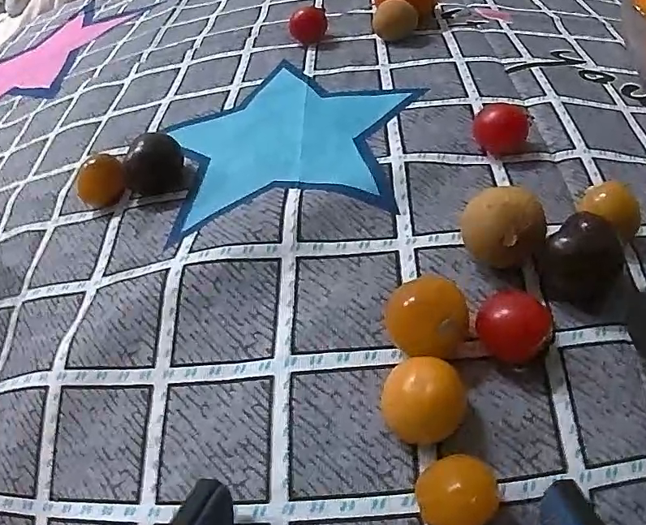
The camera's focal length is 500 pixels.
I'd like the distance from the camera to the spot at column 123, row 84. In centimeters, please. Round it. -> 29
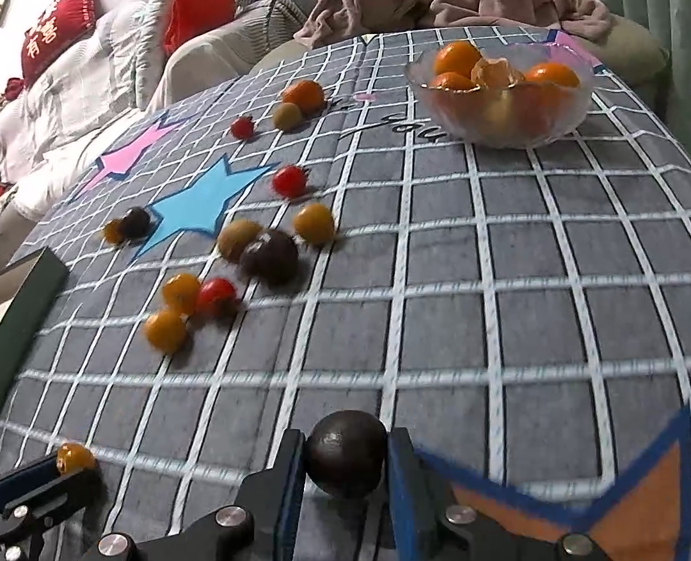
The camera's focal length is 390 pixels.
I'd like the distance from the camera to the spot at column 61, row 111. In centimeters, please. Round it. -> 159
